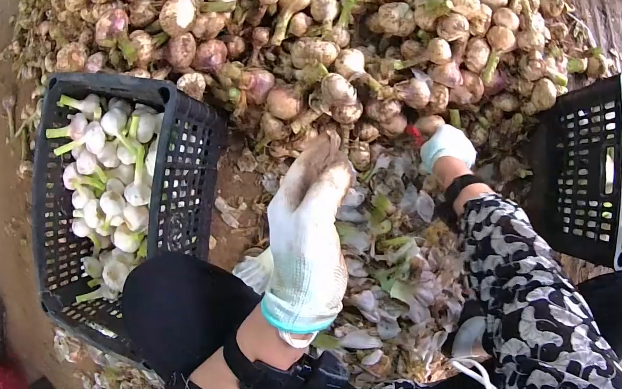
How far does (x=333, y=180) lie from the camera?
0.229 m

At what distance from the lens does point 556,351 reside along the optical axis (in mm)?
174

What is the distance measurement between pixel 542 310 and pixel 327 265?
18.5 centimetres

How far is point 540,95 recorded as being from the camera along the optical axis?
1.461 ft

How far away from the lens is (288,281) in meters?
0.218

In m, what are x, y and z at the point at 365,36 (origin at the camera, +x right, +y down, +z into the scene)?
(0.095, -0.292, 0.552)

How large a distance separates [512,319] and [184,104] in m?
0.467

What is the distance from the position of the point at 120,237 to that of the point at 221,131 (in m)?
0.288

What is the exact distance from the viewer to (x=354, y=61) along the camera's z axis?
491 mm

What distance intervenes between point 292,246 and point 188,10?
42.8 centimetres

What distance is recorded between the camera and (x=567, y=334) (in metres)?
0.179

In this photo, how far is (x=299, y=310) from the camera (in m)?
0.215

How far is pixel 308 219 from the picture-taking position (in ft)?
0.699

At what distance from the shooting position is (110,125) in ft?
1.596

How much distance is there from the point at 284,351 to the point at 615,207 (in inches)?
17.72

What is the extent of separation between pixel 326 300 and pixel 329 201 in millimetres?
70

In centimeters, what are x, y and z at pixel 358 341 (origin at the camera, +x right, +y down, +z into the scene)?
(7.2, 25.1, 51.5)

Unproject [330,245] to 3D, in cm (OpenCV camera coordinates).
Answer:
(1.3, 3.4, 21.5)
